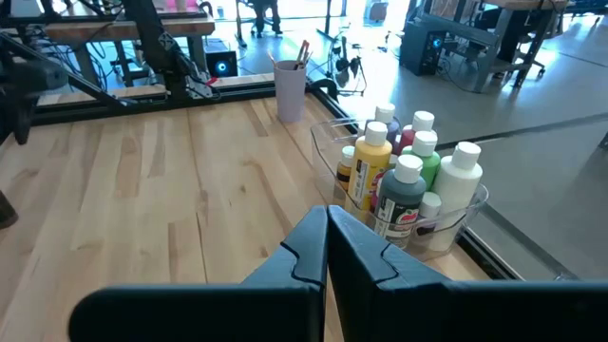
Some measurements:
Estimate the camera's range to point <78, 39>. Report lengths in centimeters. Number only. 145.0
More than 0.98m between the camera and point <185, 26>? Yes
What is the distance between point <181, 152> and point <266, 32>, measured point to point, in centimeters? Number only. 430.7
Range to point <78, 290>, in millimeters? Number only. 378
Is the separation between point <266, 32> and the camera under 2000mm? No
